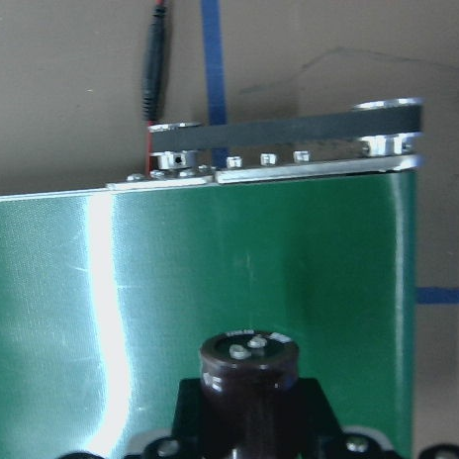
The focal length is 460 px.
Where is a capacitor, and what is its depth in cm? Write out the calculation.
Pixel: (247, 365)
Edges: (203, 402), (296, 401)
Size in pixels = sqrt((296 - 203)^2 + (402 - 401)^2) = 93 px
True size: about 2.8 cm
Depth = focal length * true size / size in pixels = 460 * 2.8 / 93 = 13.8 cm
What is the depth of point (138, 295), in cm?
21.2
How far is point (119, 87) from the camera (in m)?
0.26
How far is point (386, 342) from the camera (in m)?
0.19
